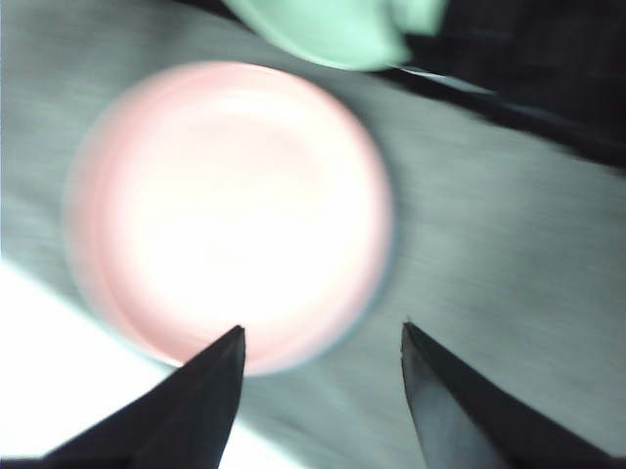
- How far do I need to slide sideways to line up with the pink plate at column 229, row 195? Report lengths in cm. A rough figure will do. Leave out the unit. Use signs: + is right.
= -7
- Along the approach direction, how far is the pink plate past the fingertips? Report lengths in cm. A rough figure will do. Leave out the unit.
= 20
